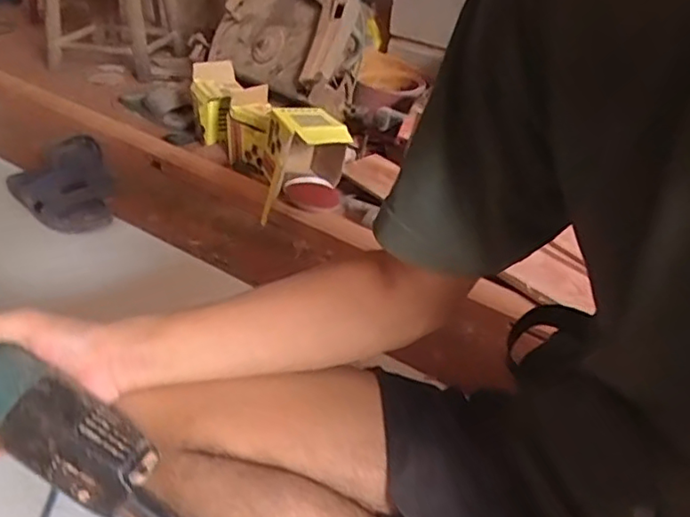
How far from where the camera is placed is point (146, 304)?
918 mm

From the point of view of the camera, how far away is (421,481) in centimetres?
47.3

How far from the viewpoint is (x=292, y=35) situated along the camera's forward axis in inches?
53.34

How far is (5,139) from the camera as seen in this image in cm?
122.3

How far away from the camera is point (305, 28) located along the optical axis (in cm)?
134.4

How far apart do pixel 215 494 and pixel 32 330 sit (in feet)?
0.590

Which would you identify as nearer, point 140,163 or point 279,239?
point 279,239

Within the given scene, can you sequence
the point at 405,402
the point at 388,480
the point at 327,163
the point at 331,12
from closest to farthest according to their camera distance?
the point at 388,480
the point at 405,402
the point at 327,163
the point at 331,12

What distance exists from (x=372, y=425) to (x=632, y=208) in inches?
10.76

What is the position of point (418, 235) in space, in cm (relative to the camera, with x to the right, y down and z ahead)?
(4.6, -1.4, 38.9)

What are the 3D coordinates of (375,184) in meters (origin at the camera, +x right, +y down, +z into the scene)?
(0.055, -0.135, 1.112)

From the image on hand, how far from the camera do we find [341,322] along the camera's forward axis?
490 mm

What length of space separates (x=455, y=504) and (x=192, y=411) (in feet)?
0.720

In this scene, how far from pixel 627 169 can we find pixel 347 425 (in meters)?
0.292

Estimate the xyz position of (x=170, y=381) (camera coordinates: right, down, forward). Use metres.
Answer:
(-0.140, 0.099, 0.482)

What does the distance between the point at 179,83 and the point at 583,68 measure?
1483 millimetres

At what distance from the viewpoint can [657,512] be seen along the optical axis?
414mm

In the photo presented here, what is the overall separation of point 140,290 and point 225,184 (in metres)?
0.290

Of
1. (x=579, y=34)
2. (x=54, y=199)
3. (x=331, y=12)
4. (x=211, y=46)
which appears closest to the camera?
(x=579, y=34)

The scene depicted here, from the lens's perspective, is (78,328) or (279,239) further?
(279,239)

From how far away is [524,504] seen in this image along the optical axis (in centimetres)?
49.1

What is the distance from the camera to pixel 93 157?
3.705 ft

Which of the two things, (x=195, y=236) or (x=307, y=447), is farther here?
(x=195, y=236)
